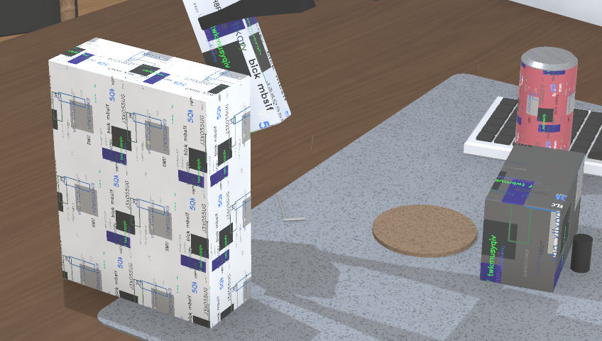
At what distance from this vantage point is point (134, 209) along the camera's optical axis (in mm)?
1260

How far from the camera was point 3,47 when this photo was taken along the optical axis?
6.006 feet

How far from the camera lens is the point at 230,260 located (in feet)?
4.151

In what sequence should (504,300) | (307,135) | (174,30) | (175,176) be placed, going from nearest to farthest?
(175,176) → (504,300) → (307,135) → (174,30)

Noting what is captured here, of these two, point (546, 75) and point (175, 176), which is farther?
point (546, 75)

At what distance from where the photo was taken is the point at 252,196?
1486 mm

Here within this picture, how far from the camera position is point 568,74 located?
1440 mm

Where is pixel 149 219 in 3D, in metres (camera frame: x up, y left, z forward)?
(-0.039, 0.123, 1.254)

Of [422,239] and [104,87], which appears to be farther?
[422,239]

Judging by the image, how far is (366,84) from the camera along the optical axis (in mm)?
1738

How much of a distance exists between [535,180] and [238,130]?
0.916 ft

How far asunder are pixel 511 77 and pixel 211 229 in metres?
0.637

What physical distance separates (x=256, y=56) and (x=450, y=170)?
34.0cm

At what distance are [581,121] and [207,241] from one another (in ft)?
1.754

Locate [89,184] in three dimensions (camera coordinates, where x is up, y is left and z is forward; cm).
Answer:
(-1.1, 17.5, 127.7)

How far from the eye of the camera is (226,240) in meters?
1.252

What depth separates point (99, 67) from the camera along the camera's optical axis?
1235 mm

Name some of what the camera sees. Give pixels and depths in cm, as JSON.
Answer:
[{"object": "cap", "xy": [581, 253], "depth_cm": 134.4}, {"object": "hex key", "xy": [283, 212], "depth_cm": 144.5}]
